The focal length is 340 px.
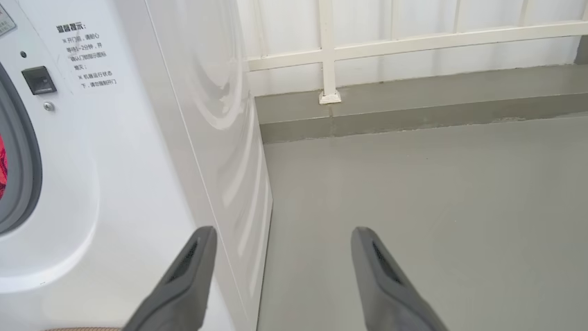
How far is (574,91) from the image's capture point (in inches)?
44.64

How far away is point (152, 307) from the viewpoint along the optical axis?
73mm

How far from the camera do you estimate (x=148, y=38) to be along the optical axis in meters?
0.296

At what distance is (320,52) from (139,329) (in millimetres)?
1273

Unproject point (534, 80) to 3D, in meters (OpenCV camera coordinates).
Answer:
(0.832, -0.292, 1.249)

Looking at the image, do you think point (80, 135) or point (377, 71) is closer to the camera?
point (80, 135)

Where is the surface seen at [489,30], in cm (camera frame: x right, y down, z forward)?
(64.3, -44.0, 120.7)

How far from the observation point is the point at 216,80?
1.612 ft

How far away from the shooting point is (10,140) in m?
0.323

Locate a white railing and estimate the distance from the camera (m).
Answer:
(454, 37), 1.227 m

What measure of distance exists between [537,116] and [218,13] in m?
1.106

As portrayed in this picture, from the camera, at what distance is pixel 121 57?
0.269 metres

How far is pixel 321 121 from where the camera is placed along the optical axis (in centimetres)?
122.7

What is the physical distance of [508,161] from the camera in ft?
3.196

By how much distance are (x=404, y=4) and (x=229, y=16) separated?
2.690ft

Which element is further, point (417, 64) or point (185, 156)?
point (417, 64)

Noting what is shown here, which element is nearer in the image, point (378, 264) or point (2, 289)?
point (378, 264)

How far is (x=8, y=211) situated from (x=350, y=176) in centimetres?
81.6
